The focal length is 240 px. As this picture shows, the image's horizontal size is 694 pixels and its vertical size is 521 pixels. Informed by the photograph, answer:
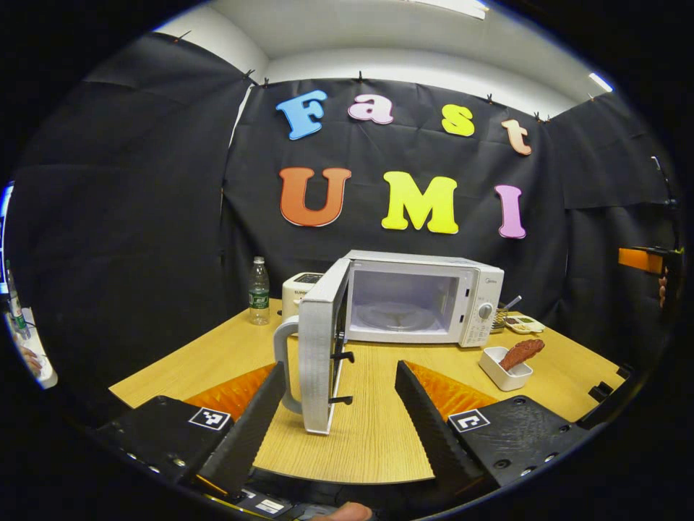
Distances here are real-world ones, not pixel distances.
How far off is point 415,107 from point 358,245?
85.6 centimetres

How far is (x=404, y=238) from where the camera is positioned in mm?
922

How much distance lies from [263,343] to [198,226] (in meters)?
0.60

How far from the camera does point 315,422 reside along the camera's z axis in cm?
20.5

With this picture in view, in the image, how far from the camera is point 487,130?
855 mm

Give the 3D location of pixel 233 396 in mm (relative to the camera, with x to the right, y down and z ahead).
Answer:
(-57, 78, 87)

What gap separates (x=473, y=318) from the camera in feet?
1.54

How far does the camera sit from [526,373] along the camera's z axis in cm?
30.0

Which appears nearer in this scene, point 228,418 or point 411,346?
point 228,418

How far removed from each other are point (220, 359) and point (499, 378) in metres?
0.56

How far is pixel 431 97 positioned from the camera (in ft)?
2.85

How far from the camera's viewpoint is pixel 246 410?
0.07m

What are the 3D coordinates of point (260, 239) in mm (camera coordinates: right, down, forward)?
(-353, -96, 895)

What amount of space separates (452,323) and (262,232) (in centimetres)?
77.9

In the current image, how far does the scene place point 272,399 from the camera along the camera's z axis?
10.4 cm

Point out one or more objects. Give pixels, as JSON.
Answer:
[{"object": "white boxy microwave oven", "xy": [423, 300]}]

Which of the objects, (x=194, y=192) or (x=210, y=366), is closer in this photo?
(x=210, y=366)

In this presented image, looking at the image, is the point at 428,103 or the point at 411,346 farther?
the point at 428,103
